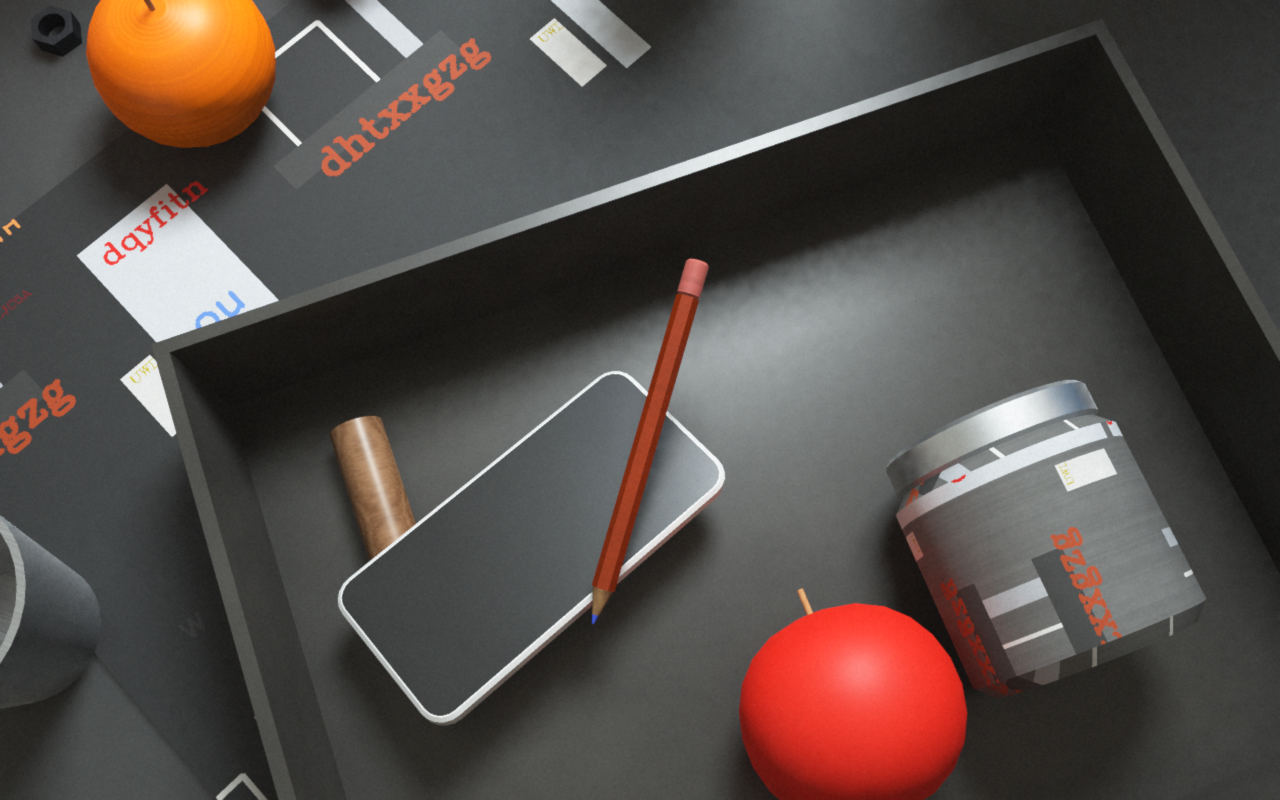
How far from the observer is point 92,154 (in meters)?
0.562

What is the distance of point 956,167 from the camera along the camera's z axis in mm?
556

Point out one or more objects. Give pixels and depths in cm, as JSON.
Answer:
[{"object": "phone", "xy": [521, 549], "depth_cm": 47.1}, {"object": "nut", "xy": [50, 23], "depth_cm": 57.7}]

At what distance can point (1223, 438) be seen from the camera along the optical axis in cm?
50.7

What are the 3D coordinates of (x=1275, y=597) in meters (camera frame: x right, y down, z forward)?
(0.263, 0.082, 0.499)

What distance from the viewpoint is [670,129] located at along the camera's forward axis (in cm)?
56.4

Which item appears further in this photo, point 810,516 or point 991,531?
point 810,516

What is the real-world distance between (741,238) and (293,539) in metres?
0.235

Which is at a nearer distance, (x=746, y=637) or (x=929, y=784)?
(x=929, y=784)

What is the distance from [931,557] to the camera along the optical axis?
0.448 meters

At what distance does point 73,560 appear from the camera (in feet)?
1.656

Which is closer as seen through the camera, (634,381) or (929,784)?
(929,784)

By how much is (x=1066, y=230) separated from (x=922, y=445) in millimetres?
164

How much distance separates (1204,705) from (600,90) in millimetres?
375

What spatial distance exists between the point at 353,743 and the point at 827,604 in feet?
0.655

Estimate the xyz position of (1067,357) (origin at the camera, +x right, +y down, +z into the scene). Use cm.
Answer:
(18.8, -1.9, 52.9)

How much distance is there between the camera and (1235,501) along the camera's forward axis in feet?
1.676

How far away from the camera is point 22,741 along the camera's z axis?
1.593 ft
